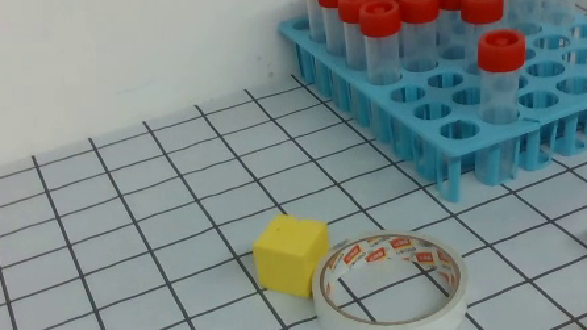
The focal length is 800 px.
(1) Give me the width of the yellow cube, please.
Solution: Approximately 4.0 cm.
